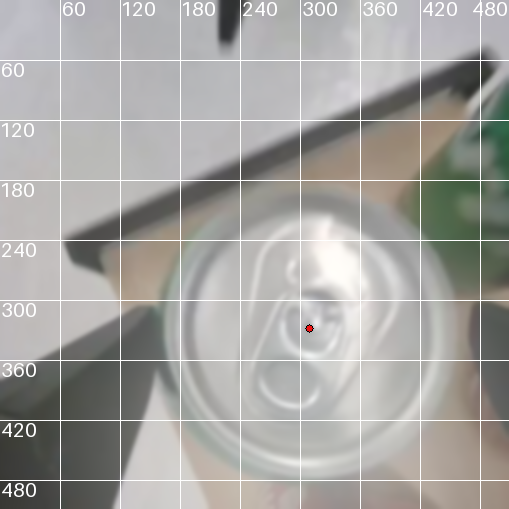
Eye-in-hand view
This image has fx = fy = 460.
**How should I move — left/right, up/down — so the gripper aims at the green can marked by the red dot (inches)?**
Left by 0.1 in / up by 0.5 in.

